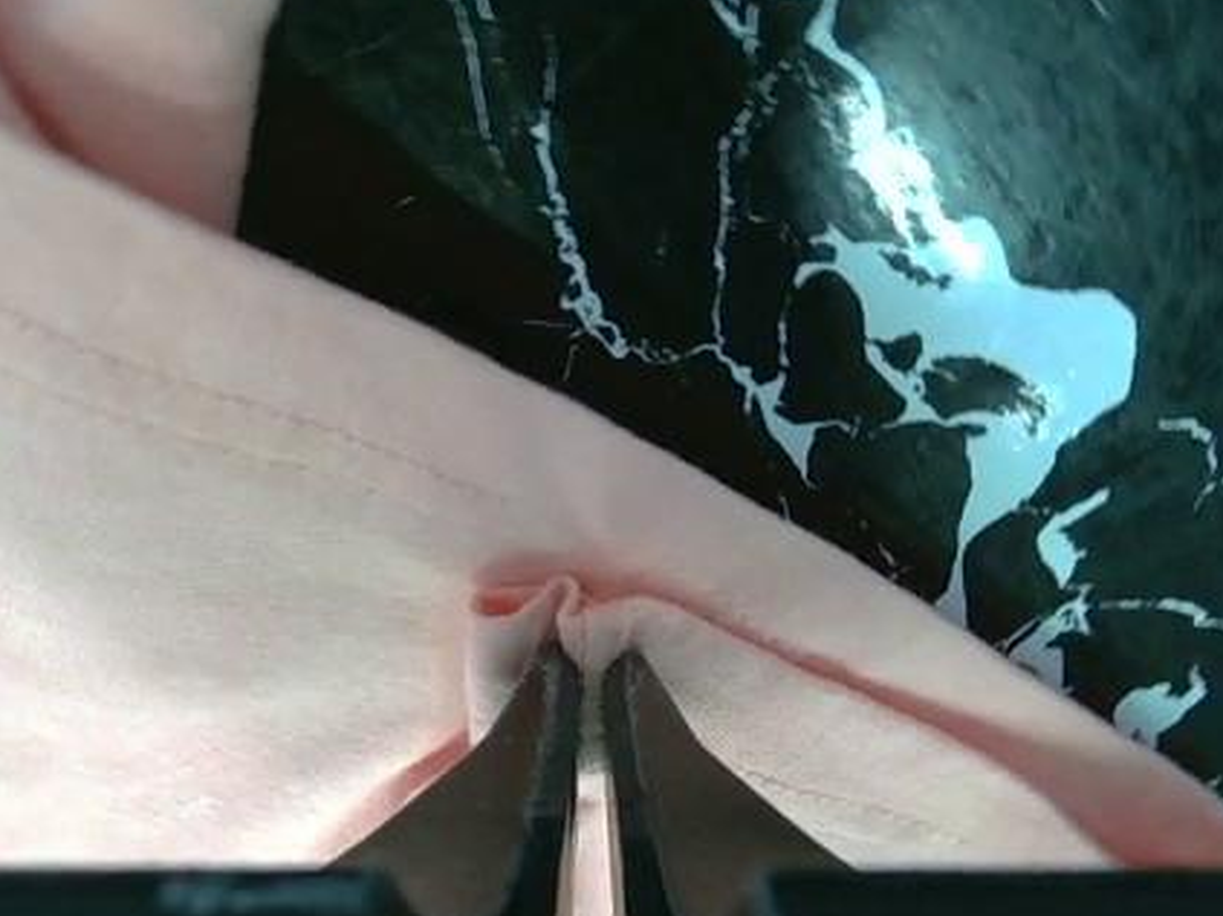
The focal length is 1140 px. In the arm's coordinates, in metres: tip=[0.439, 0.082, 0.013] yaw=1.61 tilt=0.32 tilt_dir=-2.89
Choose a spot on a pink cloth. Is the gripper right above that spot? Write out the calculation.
Pink cloth: at (93, 541)
Going straight down, the gripper lands at: (590, 679)
Gap right in the image: about -0.055 m
Gap up in the image: about 0.027 m
Image right, in the arm's axes = (cos(yaw), sin(yaw)) = (cos(1.61), sin(1.61)) = (-0.039, 0.999)
Image up, in the arm's axes = (-sin(yaw), cos(yaw)) = (-0.999, -0.039)
Move = gap right * image right + gap up * image up = -0.055 * (-0.039, 0.999) + 0.027 * (-0.999, -0.039) = (-0.025, -0.056) m
Target = tip + move = (0.439, 0.082) + (-0.025, -0.056) = (0.414, 0.026) m
Distance to move = sqrt((-0.025)^2 + (-0.056)^2) = 0.061 m
Lined up (within 0.02 m)? 0.061 >= 0.02, so no
